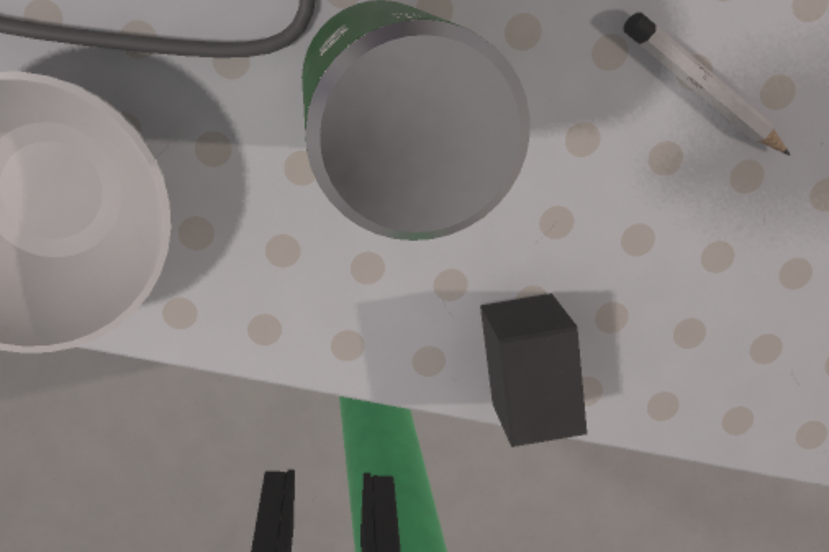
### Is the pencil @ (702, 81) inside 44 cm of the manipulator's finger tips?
Yes.

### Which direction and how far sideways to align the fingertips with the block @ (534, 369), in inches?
3.3 in right, approximately.

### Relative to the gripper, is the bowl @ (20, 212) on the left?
Yes.

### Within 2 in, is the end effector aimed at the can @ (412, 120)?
No.

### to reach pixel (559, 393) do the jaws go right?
Yes.

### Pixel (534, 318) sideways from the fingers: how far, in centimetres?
It comes to 8.7 cm right.

